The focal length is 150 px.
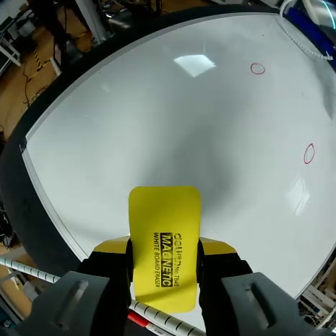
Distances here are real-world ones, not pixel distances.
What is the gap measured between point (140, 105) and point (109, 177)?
9.3 centimetres

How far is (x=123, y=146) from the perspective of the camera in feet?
0.542

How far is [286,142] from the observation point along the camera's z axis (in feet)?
0.545

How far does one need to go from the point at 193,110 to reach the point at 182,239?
0.457 ft

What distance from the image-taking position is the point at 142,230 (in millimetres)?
89

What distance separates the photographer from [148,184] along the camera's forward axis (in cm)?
16.2

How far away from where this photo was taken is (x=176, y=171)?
6.41 inches

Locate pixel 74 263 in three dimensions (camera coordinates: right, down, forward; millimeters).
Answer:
(-131, 133, 153)

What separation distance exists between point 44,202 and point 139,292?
17.8cm

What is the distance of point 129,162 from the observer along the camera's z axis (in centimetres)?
16.4

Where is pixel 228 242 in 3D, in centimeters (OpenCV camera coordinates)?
(7.3, 8.8, 15.6)

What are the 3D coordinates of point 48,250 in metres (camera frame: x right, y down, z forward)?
(-0.183, 0.125, 0.154)

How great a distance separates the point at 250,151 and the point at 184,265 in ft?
0.481

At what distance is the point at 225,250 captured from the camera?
76mm

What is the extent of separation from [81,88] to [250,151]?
24.4 centimetres

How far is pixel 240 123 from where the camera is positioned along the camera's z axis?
0.550 ft

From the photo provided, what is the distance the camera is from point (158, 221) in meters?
0.091

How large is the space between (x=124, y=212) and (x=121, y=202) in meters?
0.011
